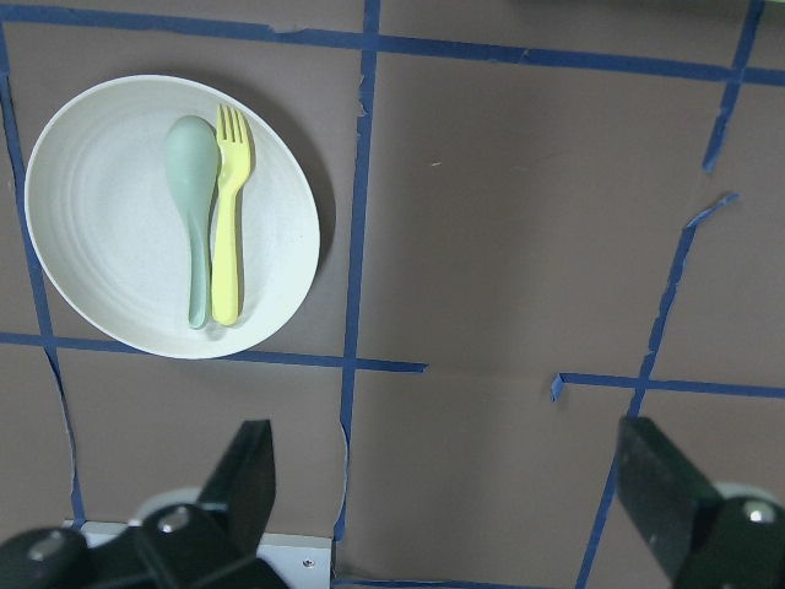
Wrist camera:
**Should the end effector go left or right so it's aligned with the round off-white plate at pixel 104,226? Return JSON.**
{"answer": "left"}

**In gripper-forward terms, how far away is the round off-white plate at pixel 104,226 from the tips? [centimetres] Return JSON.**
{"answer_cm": 25.8}

